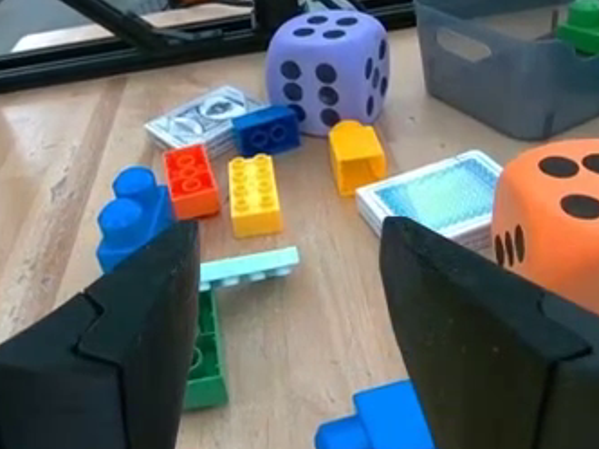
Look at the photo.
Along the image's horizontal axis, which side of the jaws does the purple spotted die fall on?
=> right
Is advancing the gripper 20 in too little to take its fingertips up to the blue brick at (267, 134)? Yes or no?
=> No
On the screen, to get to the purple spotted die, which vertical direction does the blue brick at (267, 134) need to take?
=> up
